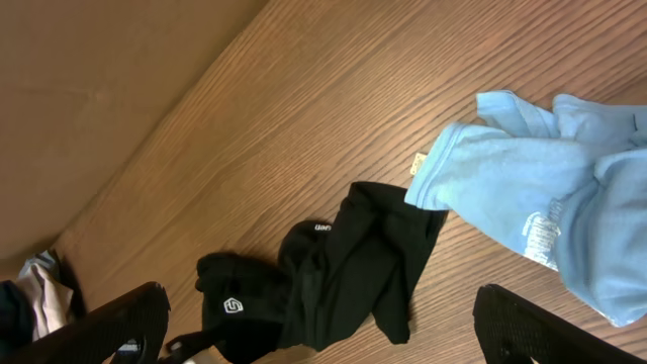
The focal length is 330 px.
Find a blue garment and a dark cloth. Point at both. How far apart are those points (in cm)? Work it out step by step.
Blue garment: pixel (538, 175), depth ≈ 29.6 cm
Dark cloth: pixel (21, 311), depth ≈ 65.2 cm
Offset in the image plane ≈ 84.1 cm
Depth offset = 65.2 - 29.6 = 35.6 cm
Distance = √(offset in the image plane² + depth offset²) = √(84.1² + 35.6²) = 91.3 cm
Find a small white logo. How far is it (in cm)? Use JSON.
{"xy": [233, 303], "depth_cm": 44.5}
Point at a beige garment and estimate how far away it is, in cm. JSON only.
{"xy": [48, 294], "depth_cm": 68.0}
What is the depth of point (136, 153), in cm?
62.6
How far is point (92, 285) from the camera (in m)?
0.714
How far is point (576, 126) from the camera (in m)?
0.301
